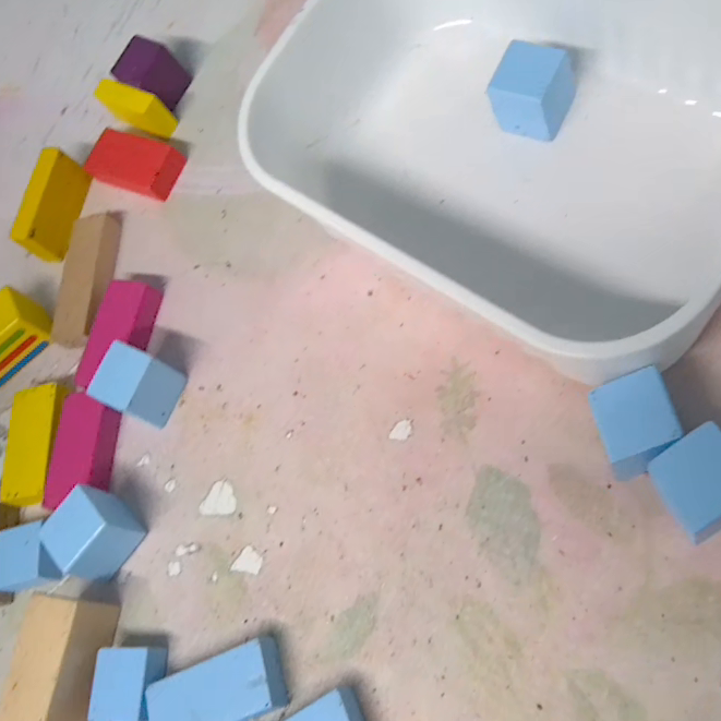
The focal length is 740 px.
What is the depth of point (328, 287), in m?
0.394
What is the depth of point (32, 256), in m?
0.484
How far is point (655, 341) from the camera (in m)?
0.261
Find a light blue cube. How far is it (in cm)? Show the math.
Location: (533, 79)
Opposite edges: (492, 78), (571, 101)
Apparent span = √((571 - 492)² + (101 - 78)²) = 82 px
Actual span ≈ 4.1 cm
Depth = focal length · actual span / apparent span = 740 · 4.1 / 82 = 37.0 cm
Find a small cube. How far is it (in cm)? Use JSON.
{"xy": [708, 488], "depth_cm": 27.3}
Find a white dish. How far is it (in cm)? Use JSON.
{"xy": [592, 238], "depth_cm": 35.2}
